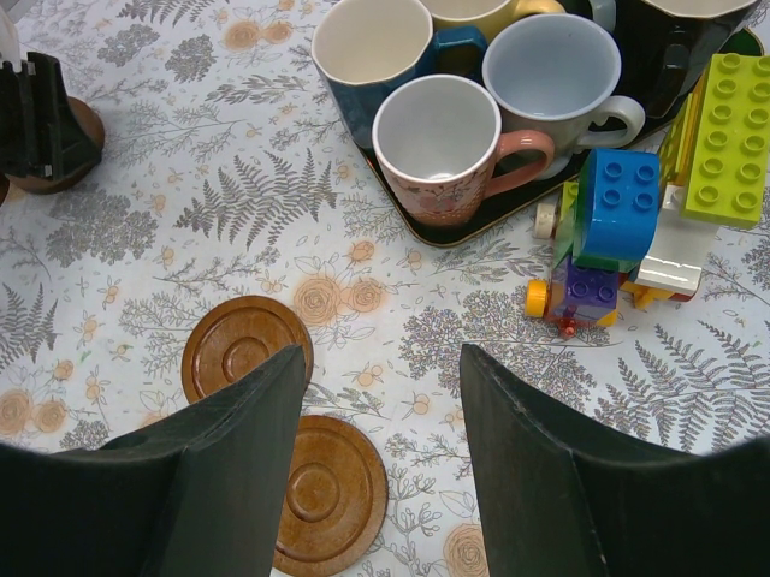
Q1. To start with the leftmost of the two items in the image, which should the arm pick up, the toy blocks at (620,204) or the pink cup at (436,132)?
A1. the pink cup

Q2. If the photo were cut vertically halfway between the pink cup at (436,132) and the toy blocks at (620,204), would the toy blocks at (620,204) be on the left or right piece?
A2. right

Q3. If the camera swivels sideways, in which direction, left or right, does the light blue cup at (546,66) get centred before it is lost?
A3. right

